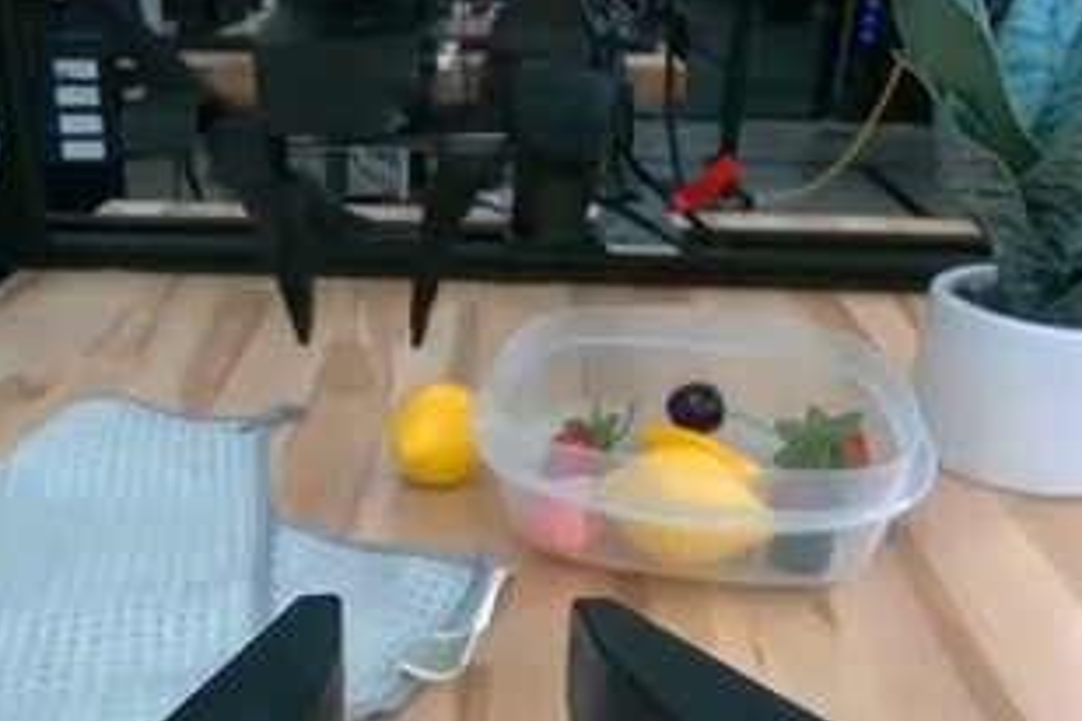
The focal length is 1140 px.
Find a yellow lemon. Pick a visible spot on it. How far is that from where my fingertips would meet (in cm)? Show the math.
Where the fingertips would meet: pixel (487, 646), depth ~ 10.9 cm
Yellow lemon: pixel (432, 421), depth ~ 46.6 cm
Ahead = object depth - fingertip depth = 46.6 - 10.9 = 35.7 cm
Right of the fingertips ~ 1.2 cm
Down from the fingertips ~ -3.1 cm
Distance = sqrt(ahead**2 + right**2 + down**2) = sqrt(35.7**2 + 1.2**2 + (-3.1)**2) = 35.9 cm
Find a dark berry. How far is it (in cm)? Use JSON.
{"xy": [698, 400], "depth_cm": 50.3}
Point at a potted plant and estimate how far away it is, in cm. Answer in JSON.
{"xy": [1076, 92], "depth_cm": 41.2}
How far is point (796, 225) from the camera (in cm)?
77.5
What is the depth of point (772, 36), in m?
4.10
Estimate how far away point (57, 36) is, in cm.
74.3
